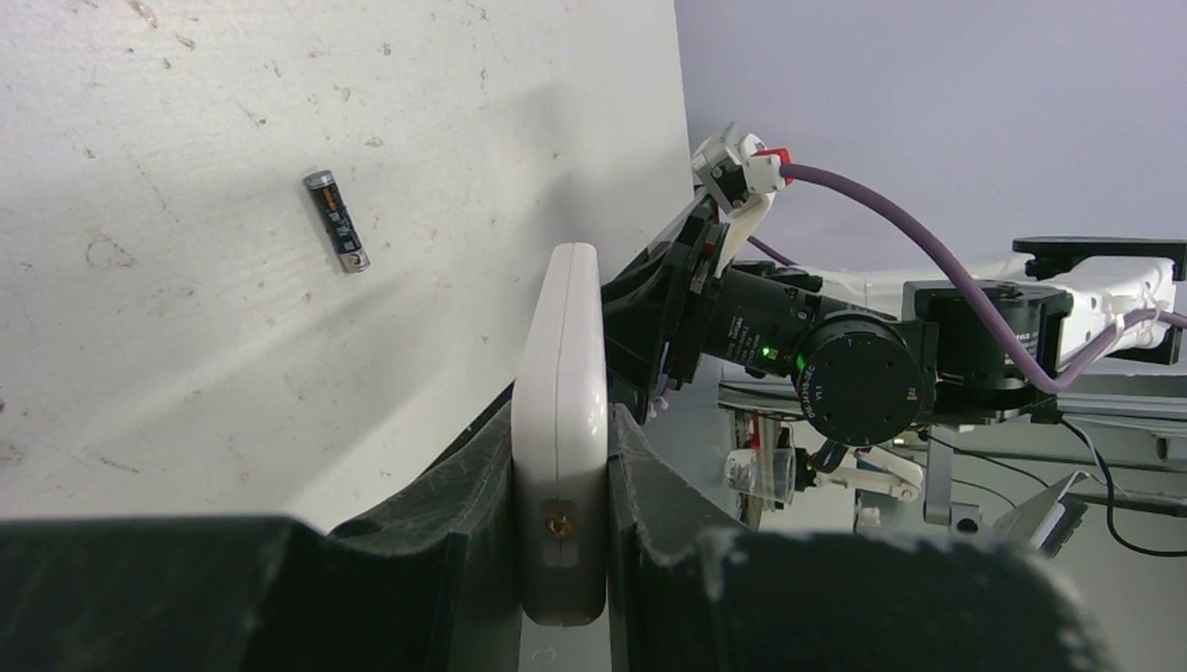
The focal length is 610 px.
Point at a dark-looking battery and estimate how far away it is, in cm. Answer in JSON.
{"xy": [324, 188], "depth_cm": 23.8}
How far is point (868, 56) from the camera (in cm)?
66.1
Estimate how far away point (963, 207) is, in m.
0.692
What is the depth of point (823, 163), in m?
0.728
